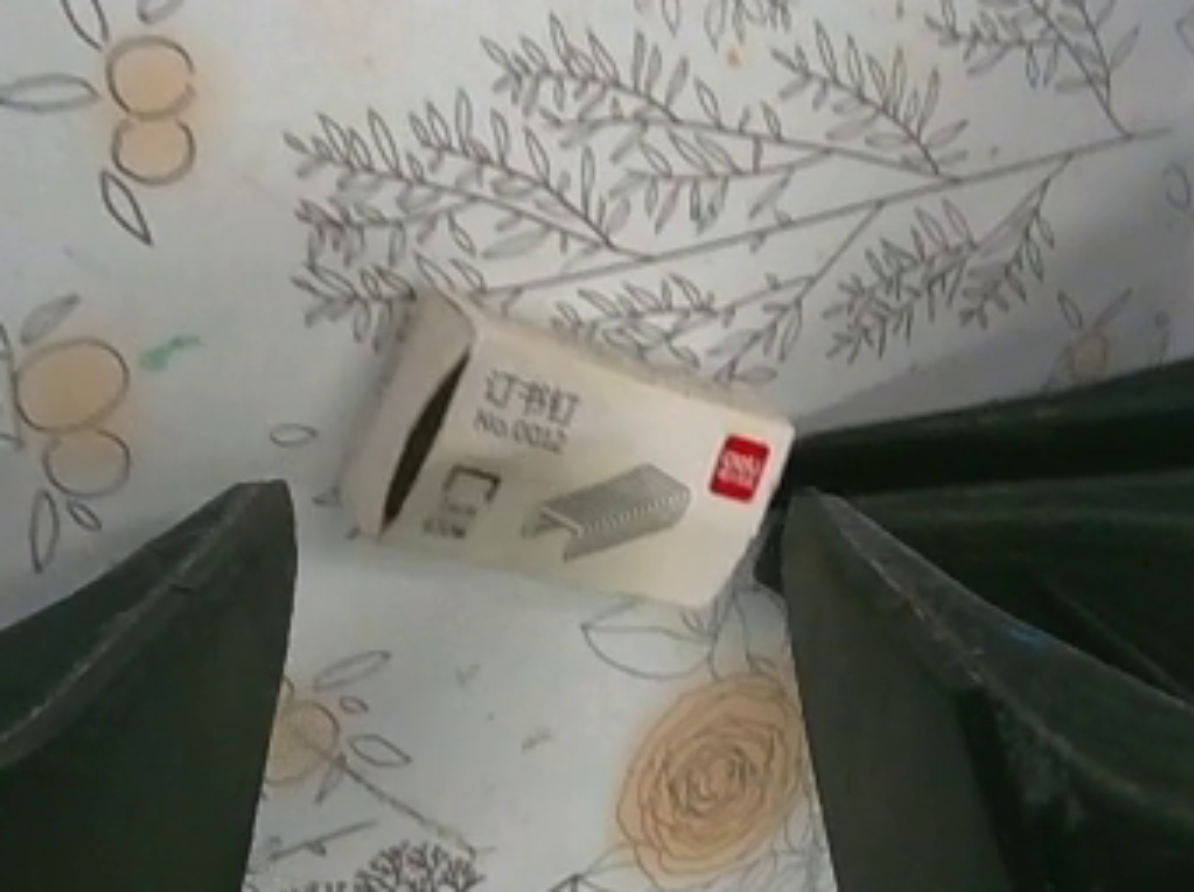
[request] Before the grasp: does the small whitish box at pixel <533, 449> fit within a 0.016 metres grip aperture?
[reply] no
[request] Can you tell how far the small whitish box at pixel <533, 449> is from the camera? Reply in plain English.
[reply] The small whitish box at pixel <533, 449> is at a depth of 6.6 inches.
